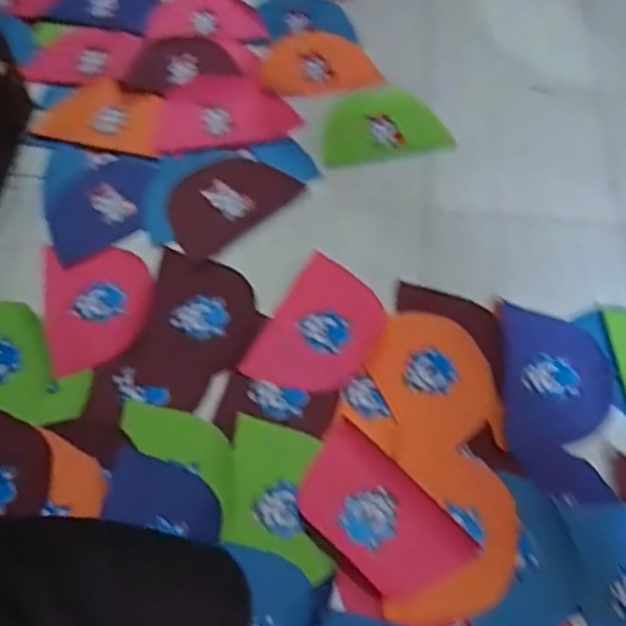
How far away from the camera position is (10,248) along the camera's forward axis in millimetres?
1382

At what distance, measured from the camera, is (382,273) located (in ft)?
4.429

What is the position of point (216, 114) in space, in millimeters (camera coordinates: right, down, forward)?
(-214, -441, 1567)

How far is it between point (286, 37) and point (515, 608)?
4.373 feet

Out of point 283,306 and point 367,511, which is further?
point 283,306

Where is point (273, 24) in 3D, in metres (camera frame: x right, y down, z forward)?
(-0.095, -0.699, 1.714)

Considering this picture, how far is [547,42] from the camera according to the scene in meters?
1.693

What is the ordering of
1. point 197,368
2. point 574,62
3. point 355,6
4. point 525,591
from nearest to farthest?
point 525,591 < point 197,368 < point 574,62 < point 355,6

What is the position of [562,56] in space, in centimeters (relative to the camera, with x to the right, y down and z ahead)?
(58.9, -60.6, 166.4)

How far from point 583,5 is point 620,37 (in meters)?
0.141

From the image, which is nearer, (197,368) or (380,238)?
(197,368)

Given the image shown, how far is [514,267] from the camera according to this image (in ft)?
4.496

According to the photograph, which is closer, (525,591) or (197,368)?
(525,591)

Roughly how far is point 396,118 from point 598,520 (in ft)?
3.128

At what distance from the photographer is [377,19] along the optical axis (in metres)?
1.796

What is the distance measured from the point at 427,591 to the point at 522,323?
1.733ft

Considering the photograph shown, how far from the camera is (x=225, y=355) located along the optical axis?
1259 millimetres

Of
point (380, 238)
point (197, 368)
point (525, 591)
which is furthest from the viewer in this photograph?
point (380, 238)

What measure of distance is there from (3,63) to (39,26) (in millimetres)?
423

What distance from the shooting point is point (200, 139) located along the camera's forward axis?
1534 millimetres

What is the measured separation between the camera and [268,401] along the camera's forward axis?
1.206m

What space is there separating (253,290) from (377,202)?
327mm

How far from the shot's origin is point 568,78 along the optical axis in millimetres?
1626
